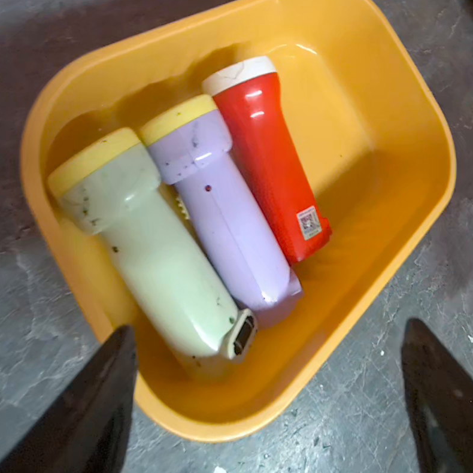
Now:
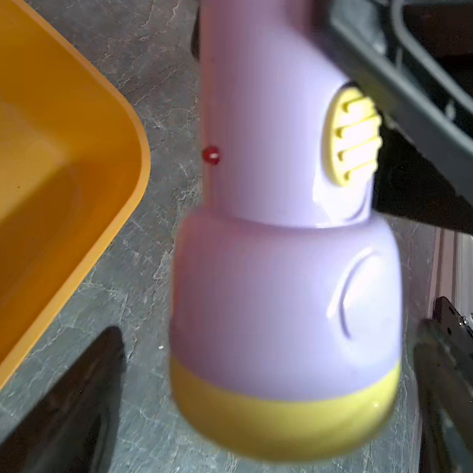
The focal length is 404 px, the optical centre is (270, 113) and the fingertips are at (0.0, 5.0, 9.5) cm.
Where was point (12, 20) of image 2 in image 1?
[373, 31]
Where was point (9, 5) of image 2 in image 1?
[376, 21]
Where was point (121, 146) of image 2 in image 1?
[421, 148]
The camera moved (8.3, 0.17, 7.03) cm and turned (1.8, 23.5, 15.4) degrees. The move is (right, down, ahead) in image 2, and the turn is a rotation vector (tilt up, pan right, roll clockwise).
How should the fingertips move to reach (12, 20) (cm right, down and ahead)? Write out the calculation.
Match in image 1: (373, 31)
Lens distortion: small
Corrected for the turn = (373, 31) rotated by (-1.8, -23.5, -15.4) degrees = (183, 43)
Disparity in x = 183 - 12 = 171 px
Pixels from centre = 183 - 270 = -87 px
Depth = (focal length · move right - pixels from centre · move ahead) / disparity = (404 · 8.3 - (-87) · 7.03) / 171 = (3353.2 - (-611.61)) / 171 = 3964.81 / 171 = 23.2 cm
Right of the camera ≈ -14.8 cm
Down from the camera ≈ -5.0 cm
Offset = (right, down, depth) - fingertips = (-14.8, -5.0, 23.2) - (0.0, 5.0, 9.5) = (-14.8, -10.0, 13.7) cm
Would closing now pinch that exact spot? no
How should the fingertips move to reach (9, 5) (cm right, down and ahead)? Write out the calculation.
Match in image 1: (376, 21)
Lens distortion: small
Corrected for the turn = (376, 21) rotated by (-1.8, -23.5, -15.4) degrees = (183, 33)
Disparity in x = 183 - 9 = 174 px
Pixels from centre = 183 - 270 = -87 px
Depth = (focal length · move right - pixels from centre · move ahead) / disparity = (404 · 8.3 - (-87) · 7.03) / 174 = (3353.2 - (-611.61)) / 174 = 3964.81 / 174 = 22.8 cm
Right of the camera ≈ -14.7 cm
Down from the camera ≈ -5.7 cm
Offset = (right, down, depth) - fingertips = (-14.7, -5.7, 22.8) - (0.0, 5.0, 9.5) = (-14.7, -10.7, 13.3) cm
Would closing now pinch that exact spot? no
